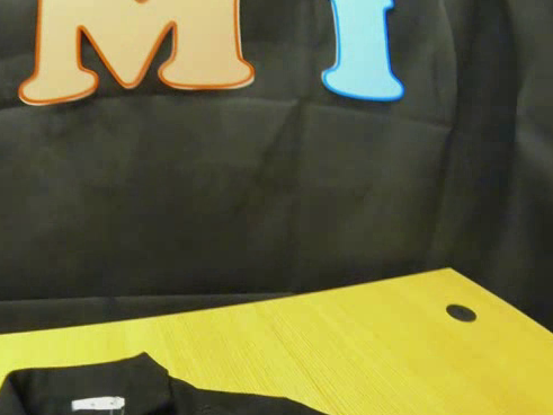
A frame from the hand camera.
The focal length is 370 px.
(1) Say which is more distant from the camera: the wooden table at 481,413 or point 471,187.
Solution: point 471,187
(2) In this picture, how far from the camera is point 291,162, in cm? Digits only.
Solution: 57.4
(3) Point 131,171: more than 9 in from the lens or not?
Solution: yes
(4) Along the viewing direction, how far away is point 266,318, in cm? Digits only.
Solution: 44.5
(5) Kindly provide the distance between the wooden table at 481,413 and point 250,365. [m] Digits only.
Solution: 0.272
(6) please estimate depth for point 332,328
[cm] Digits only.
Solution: 43.0
